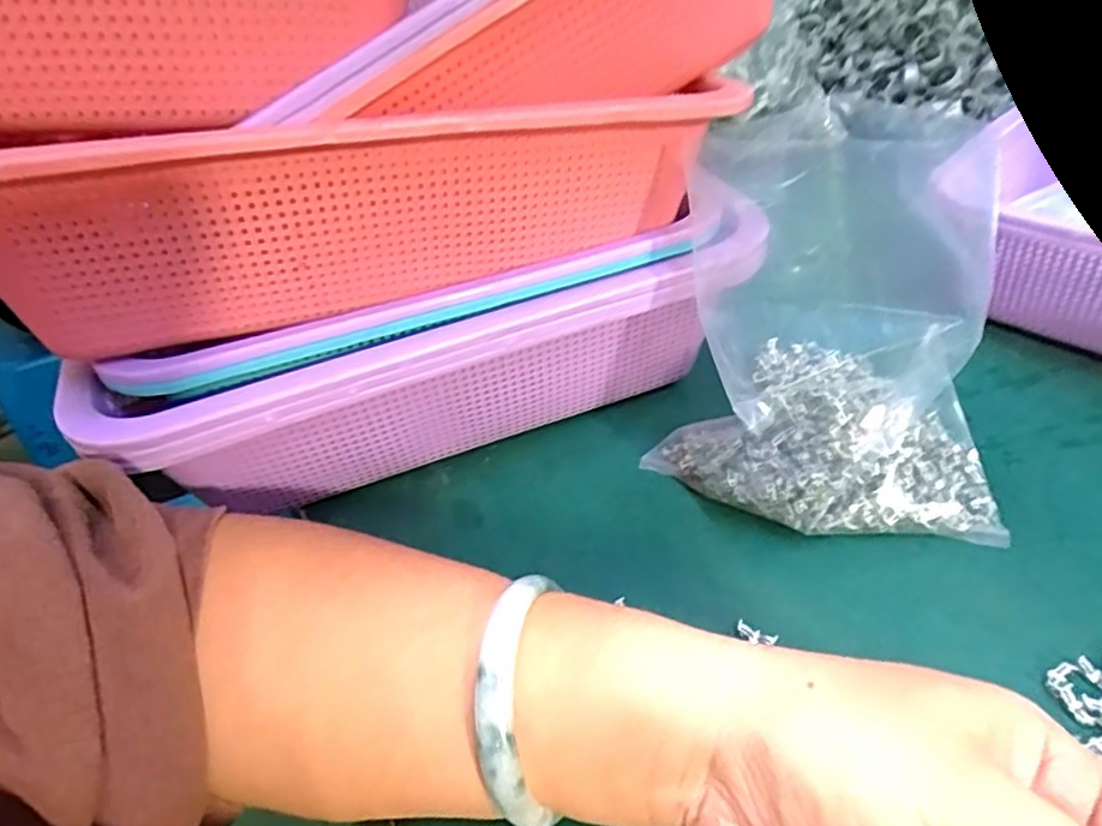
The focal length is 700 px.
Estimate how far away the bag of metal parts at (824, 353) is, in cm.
31.2
